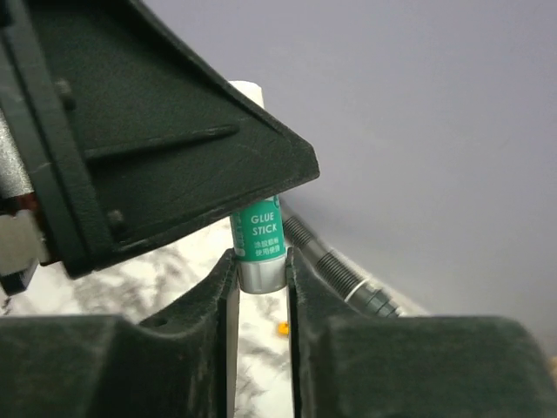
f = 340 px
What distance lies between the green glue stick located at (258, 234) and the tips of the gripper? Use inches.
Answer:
1.1
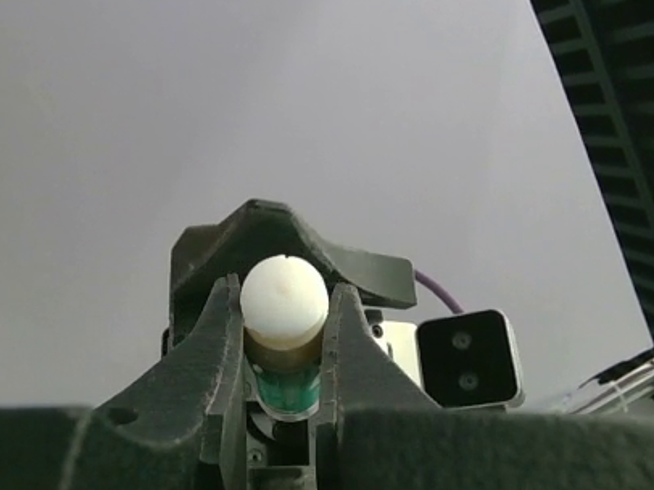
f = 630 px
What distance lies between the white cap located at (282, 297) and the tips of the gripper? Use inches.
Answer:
1.0
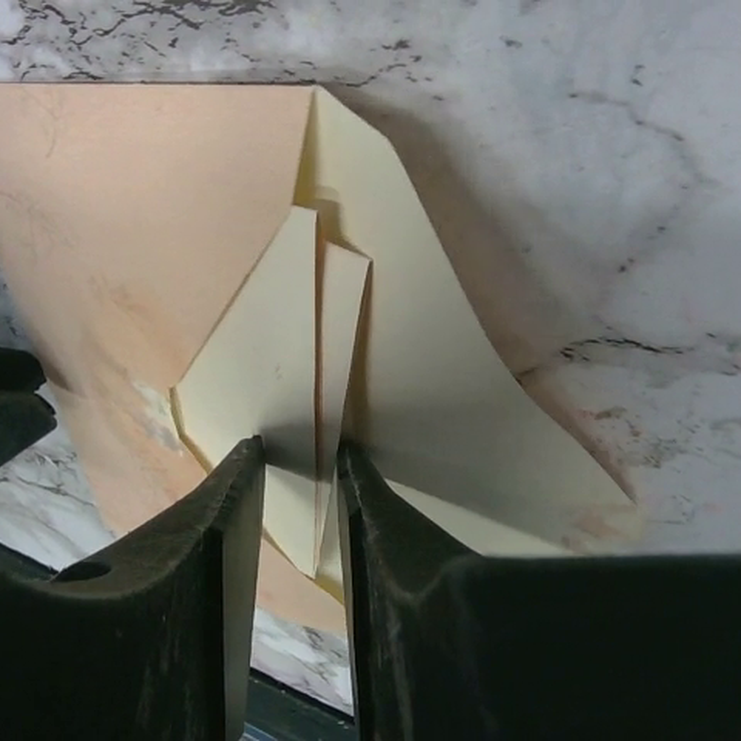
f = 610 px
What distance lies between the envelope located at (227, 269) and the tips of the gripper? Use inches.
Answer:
1.9
